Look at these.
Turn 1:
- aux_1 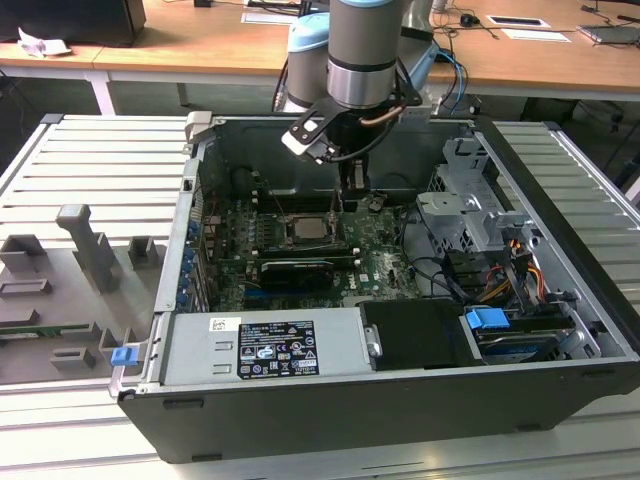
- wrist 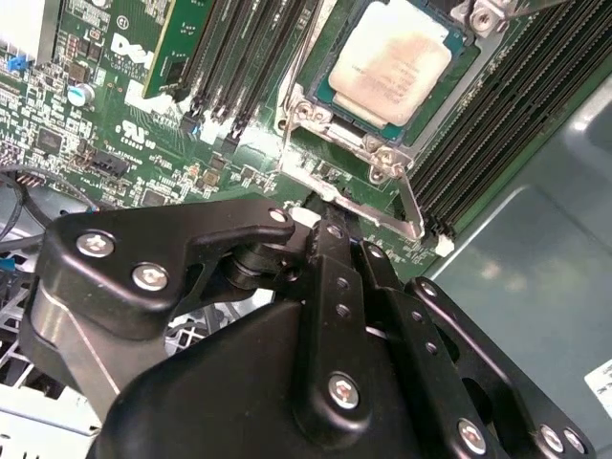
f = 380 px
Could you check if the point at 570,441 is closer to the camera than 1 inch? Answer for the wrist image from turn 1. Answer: no
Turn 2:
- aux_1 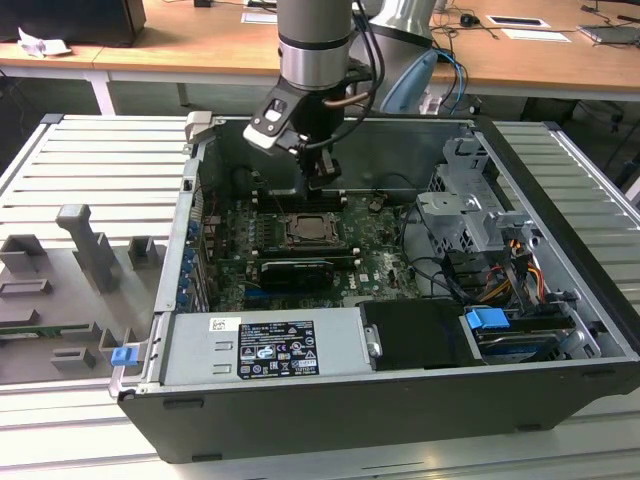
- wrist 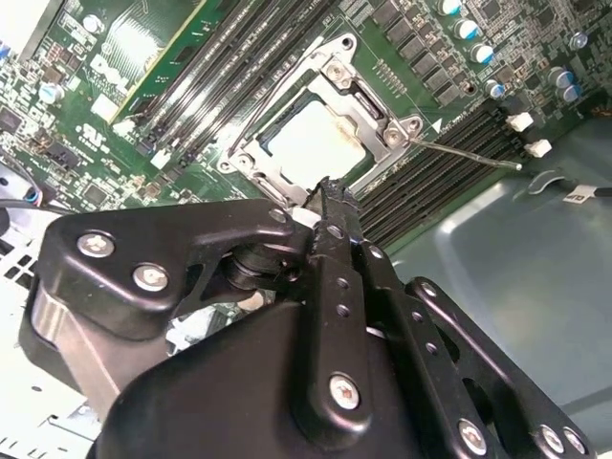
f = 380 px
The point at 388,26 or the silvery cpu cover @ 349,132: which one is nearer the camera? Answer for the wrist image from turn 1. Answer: the point at 388,26
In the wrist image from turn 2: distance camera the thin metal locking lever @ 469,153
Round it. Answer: 8 inches
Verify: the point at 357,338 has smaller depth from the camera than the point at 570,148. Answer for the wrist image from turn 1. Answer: yes
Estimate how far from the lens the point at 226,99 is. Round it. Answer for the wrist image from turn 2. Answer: 8 inches
